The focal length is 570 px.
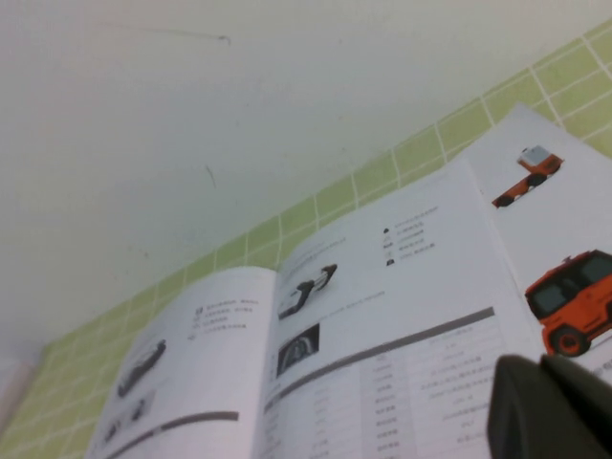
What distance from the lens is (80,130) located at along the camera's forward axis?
0.567 metres

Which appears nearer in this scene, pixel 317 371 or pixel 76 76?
pixel 317 371

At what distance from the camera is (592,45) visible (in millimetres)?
452

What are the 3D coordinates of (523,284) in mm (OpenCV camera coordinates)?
(131, 28, 335)

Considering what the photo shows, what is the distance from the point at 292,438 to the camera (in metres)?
0.357

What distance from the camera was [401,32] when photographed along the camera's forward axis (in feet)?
1.564

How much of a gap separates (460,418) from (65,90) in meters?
0.447

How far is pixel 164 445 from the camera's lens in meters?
0.431

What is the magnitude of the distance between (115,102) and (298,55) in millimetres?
181

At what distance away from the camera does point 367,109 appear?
522mm

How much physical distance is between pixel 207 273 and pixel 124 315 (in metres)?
0.126

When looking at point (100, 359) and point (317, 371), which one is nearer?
point (317, 371)

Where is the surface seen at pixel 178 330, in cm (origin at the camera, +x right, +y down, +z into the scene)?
(-11.0, 8.6, 53.2)

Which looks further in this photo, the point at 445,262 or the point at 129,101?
the point at 129,101

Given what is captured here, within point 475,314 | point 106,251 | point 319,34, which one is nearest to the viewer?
point 475,314

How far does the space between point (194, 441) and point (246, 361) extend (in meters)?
0.067

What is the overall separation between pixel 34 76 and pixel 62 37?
0.051 meters

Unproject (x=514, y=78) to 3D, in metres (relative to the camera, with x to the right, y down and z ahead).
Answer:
(0.182, -0.132, 0.485)

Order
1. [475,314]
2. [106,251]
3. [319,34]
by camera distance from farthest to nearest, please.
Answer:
1. [106,251]
2. [319,34]
3. [475,314]

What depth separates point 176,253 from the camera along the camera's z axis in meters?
0.664

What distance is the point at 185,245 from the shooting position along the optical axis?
654mm

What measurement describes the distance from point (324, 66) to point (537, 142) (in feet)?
0.625

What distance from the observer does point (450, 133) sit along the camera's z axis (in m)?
0.491
